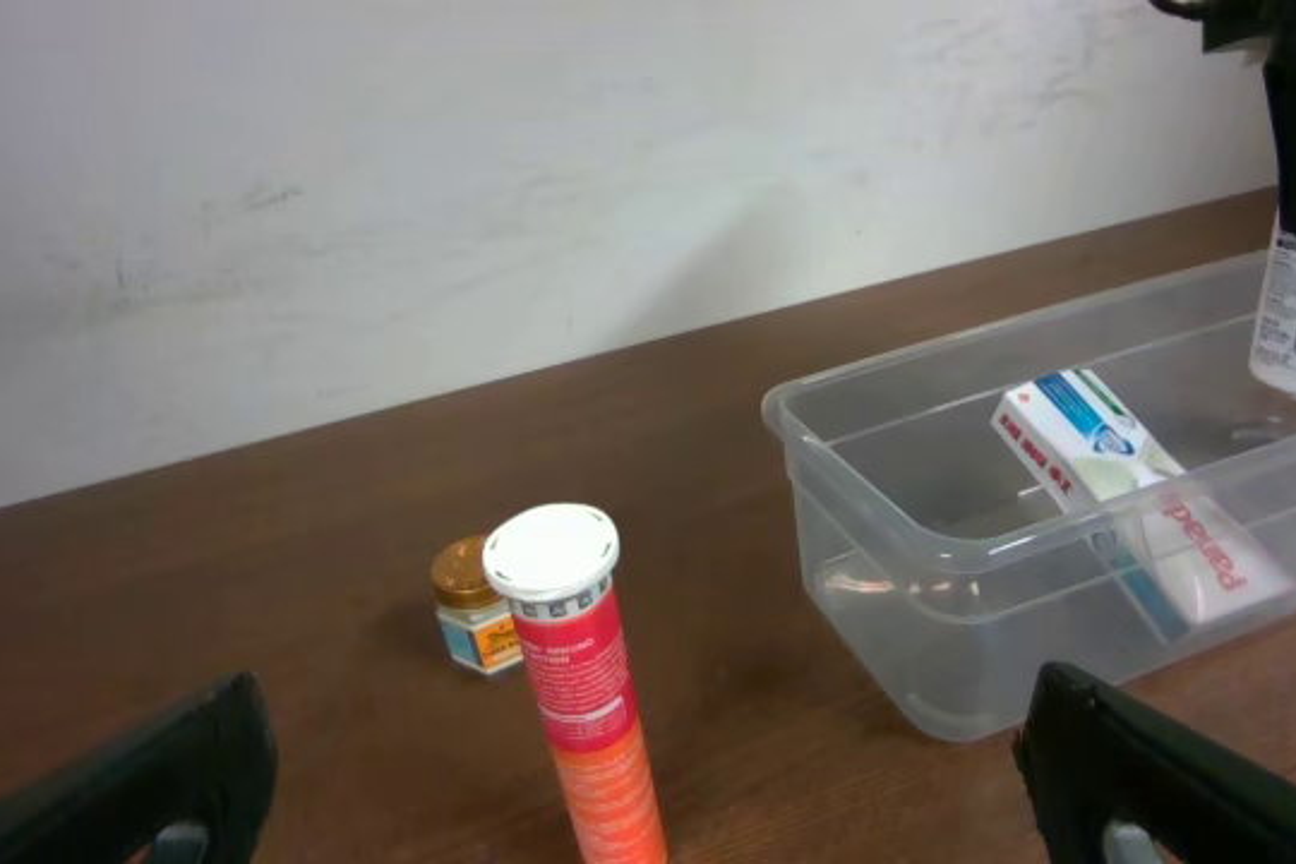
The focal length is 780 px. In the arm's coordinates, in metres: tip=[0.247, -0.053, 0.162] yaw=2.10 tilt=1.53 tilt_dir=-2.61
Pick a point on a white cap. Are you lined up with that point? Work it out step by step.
White cap: pixel (553, 548)
Spot straight below the gripper: below the image
Offset right in the image ≈ -0.027 m
Offset up in the image ≈ 0.081 m
Image right, in the arm's axes = (cos(yaw), sin(yaw)) = (cos(2.10), sin(2.10)) = (-0.505, 0.863)
Image up, in the arm's axes = (-sin(yaw), cos(yaw)) = (-0.863, -0.505)
Move = offset right × image right + offset up × image up = -0.027 × (-0.505, 0.863) + 0.081 × (-0.863, -0.505) = (-0.056, -0.064) m
New position = tip + move = (0.247, -0.053) + (-0.056, -0.064) = (0.191, -0.117) m
Distance to move = √((-0.056)² + (-0.064)²) = 0.085 m
Lined up (within 0.02 m)? 0.085 ≥ 0.02, so no
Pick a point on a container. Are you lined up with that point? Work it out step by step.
Container: pixel (966, 589)
Spot straight below the gripper: below the image
Offset right in the image ≈ 0.087 m
Offset up in the image ≈ 0.124 m
Image right, in the arm's axes = (cos(yaw), sin(yaw)) = (cos(2.10), sin(2.10)) = (-0.505, 0.863)
Image up, in the arm's axes = (-sin(yaw), cos(yaw)) = (-0.863, -0.505)
Move = offset right × image right + offset up × image up = 0.087 × (-0.505, 0.863) + 0.124 × (-0.863, -0.505) = (-0.151, 0.012) m
New position = tip + move = (0.247, -0.053) + (-0.151, 0.012) = (0.096, -0.041) m
Distance to move = √((-0.151)² + 0.012²) = 0.151 m
Lined up (within 0.02 m)? 0.151 ≥ 0.02, so no
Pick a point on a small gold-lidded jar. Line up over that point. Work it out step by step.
Small gold-lidded jar: pixel (474, 610)
Spot straight below the gripper: below the image
Offset right in the image ≈ -0.094 m
Offset up in the image ≈ 0.187 m
Image right, in the arm's axes = (cos(yaw), sin(yaw)) = (cos(2.10), sin(2.10)) = (-0.505, 0.863)
Image up, in the arm's axes = (-sin(yaw), cos(yaw)) = (-0.863, -0.505)
Move = offset right × image right + offset up × image up = -0.094 × (-0.505, 0.863) + 0.187 × (-0.863, -0.505) = (-0.114, -0.176) m
New position = tip + move = (0.247, -0.053) + (-0.114, -0.176) = (0.133, -0.229) m
Distance to move = √((-0.114)² + (-0.176)²) = 0.210 m
Already lined up (within 0.02 m)? 0.210 ≥ 0.02, so no
